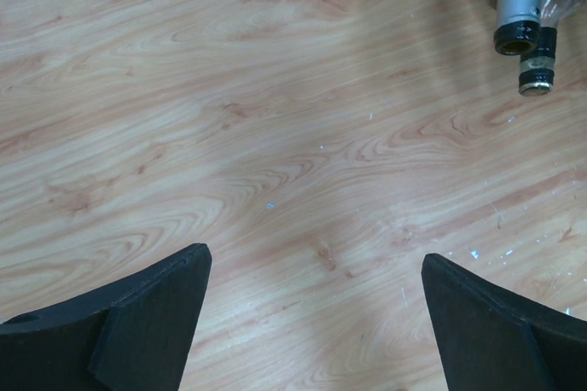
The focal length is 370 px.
### If we only count the gripper's forward direction, how far is the bottle @ <516, 33> from the fingertips? Report lengths in inches.
Ignoring sideways offset, the bottle @ <516, 33> is ahead of the fingertips along the gripper's pointing direction by 6.7 inches.

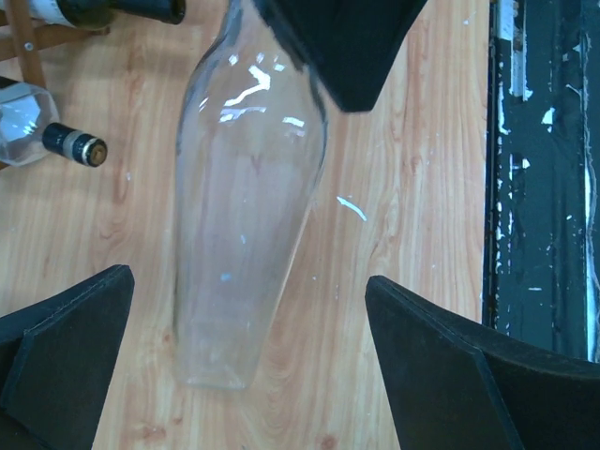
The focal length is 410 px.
### If we only count the gripper's forward direction, how far is the wine bottle @ <4, 110> from the fingertips? Report lengths in inches.
Ignoring sideways offset, the wine bottle @ <4, 110> is ahead of the fingertips along the gripper's pointing direction by 9.6 inches.

